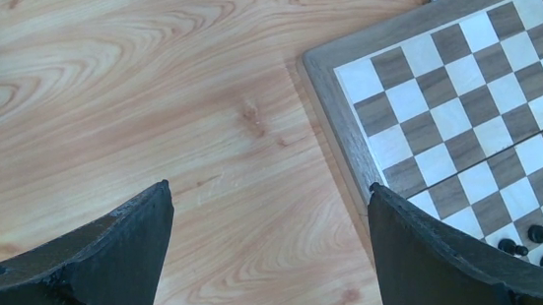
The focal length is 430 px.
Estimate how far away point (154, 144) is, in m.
0.343
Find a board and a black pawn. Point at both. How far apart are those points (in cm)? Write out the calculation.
Board: at (479, 109), depth ≈ 36.9 cm
Black pawn: at (540, 234), depth ≈ 36.2 cm
Difference across the image ≈ 11.9 cm
Depth difference = 36.9 − 36.2 = 0.7 cm
Straight-line distance = √(difference across the image² + depth difference²) = √(11.9² + 0.7²) = 11.9 cm
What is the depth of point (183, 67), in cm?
35.3
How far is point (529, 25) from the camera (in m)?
0.387
